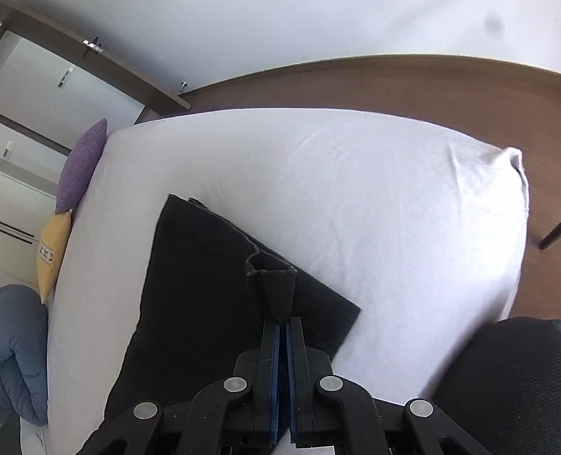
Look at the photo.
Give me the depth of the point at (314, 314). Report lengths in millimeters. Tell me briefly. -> Maybe 187 mm.
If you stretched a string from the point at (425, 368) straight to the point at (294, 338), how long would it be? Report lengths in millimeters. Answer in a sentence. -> That's roughly 108 mm.
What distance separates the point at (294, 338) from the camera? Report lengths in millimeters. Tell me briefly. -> About 102 mm.
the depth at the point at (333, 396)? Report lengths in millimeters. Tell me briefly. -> Around 67 mm.
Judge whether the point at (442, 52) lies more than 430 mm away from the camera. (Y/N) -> Y
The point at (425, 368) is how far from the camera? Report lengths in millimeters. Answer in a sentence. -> That's 148 mm.
